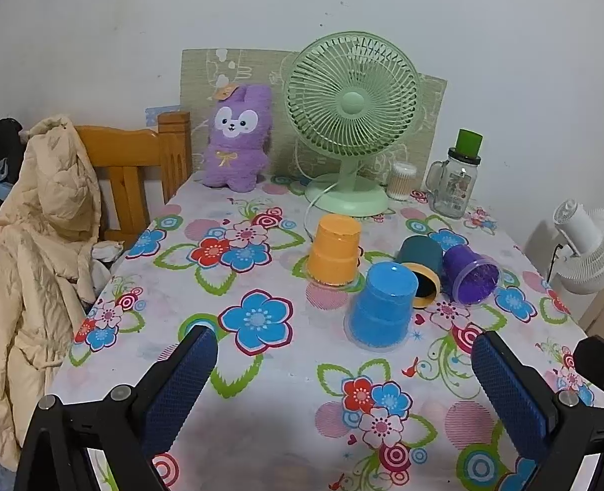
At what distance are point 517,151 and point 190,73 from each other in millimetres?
843

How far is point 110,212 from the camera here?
0.743 meters

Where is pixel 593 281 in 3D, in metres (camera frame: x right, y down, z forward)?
(0.771, 0.105, 0.537)

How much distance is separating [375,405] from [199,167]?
64.0 cm

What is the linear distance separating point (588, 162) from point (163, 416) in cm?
114.0

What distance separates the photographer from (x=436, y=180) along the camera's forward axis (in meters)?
0.610

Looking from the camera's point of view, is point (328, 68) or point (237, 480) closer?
point (237, 480)

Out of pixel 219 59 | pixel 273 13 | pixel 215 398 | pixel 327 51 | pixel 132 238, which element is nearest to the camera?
pixel 215 398

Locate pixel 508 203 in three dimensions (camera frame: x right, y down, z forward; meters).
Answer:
(0.590, -0.120, 0.729)

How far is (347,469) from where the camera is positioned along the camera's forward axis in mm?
202

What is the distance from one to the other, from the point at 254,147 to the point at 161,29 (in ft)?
1.233

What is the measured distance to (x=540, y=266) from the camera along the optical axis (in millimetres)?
839

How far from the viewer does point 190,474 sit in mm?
186

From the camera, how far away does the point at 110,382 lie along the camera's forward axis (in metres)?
0.243

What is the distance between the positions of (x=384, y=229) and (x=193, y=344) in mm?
480

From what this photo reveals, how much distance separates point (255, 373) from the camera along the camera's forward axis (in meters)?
0.281

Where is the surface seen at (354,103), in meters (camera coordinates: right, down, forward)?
(0.073, -0.210, 0.413)

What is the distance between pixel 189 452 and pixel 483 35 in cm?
88.0

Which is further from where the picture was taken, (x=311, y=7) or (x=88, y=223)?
(x=88, y=223)

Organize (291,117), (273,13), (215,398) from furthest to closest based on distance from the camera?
1. (273,13)
2. (291,117)
3. (215,398)

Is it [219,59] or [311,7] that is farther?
[219,59]

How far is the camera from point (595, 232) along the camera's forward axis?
55.2 centimetres

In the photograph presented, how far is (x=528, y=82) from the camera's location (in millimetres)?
535
